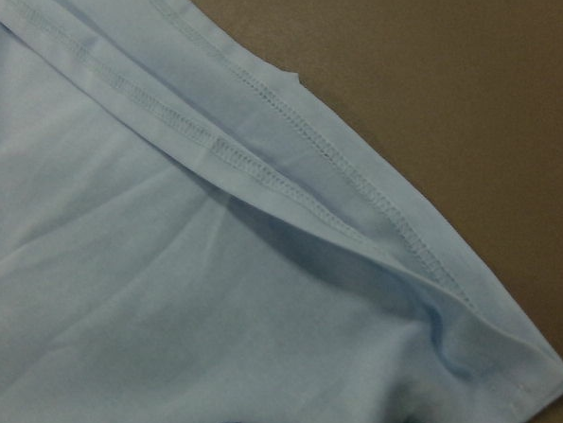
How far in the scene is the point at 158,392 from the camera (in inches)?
6.82

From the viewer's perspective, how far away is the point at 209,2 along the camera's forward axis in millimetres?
239

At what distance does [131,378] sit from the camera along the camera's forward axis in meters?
0.177

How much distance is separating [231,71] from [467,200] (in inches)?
5.01

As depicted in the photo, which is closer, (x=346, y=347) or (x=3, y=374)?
(x=346, y=347)

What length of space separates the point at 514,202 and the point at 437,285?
46 millimetres

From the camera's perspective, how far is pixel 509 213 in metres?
0.170

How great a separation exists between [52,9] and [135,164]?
122 millimetres

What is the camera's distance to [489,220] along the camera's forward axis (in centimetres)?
17.1

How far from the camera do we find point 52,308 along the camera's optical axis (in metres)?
0.194

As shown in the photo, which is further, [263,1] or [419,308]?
[263,1]

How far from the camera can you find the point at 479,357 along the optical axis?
155mm

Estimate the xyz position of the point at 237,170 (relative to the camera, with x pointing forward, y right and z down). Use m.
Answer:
(0.199, -0.020, -0.019)

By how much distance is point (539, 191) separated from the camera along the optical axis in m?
0.171

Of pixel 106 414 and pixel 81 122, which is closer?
pixel 106 414

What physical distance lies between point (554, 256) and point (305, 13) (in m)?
0.161

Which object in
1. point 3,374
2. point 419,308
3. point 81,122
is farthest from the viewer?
point 81,122

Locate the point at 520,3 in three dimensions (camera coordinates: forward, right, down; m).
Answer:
(0.201, 0.111, -0.097)

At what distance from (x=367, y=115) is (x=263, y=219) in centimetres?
6.6

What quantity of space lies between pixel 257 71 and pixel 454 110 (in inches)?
3.71

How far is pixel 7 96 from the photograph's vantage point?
242 mm

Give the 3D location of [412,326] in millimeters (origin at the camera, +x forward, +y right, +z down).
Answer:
(163, 49, 43)

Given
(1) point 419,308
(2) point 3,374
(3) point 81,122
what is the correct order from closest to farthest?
1. (1) point 419,308
2. (2) point 3,374
3. (3) point 81,122
